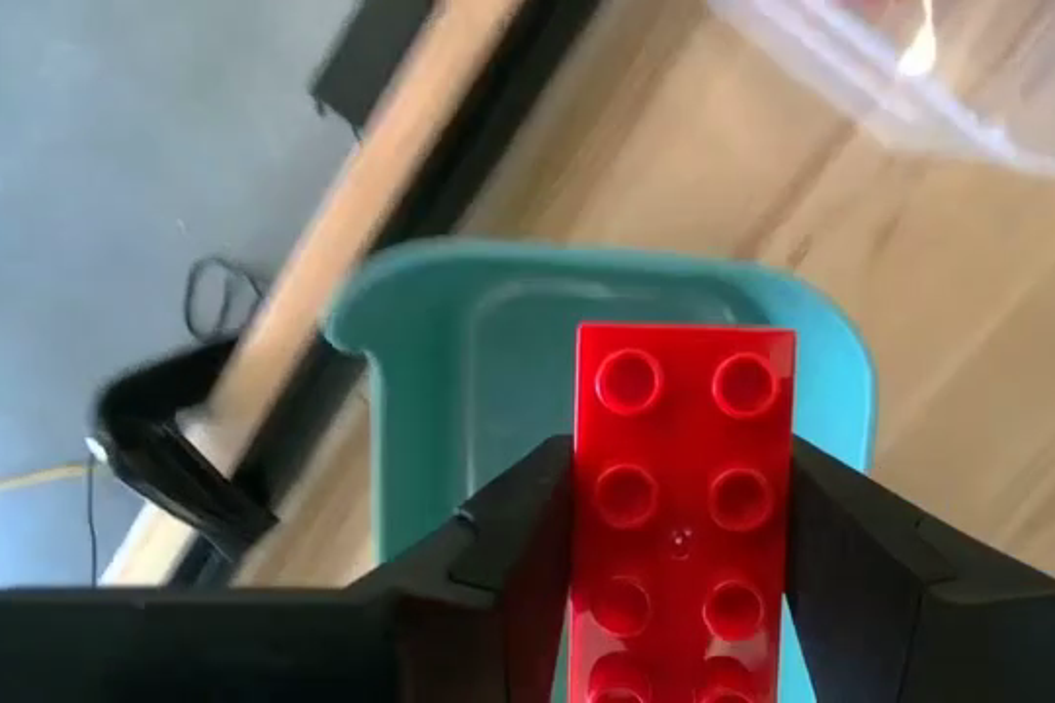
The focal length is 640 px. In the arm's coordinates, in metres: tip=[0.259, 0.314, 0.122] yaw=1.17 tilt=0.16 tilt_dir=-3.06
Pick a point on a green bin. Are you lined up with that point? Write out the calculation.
Green bin: at (428, 372)
Going straight down, the gripper lands at: (676, 468)
Error right in the image ≈ -0.089 m
Error up in the image ≈ -0.012 m, ignoring height (the point only appears above the landing spot because of the viewpoint)
Image right, in the arm's axes = (cos(yaw), sin(yaw)) = (cos(1.17), sin(1.17)) = (0.390, 0.921)
Image up, in the arm's axes = (-sin(yaw), cos(yaw)) = (-0.921, 0.390)
Move = error right * image right + error up * image up = -0.089 * (0.390, 0.921) + (-0.012) * (-0.921, 0.390) = (-0.024, -0.087) m
New position = tip + move = (0.259, 0.314) + (-0.024, -0.087) = (0.235, 0.227) m
Length of the move = sqrt((-0.024)^2 + (-0.087)^2) = 0.090 m
Lined up (within 0.02 m)? 0.090 >= 0.02, so no
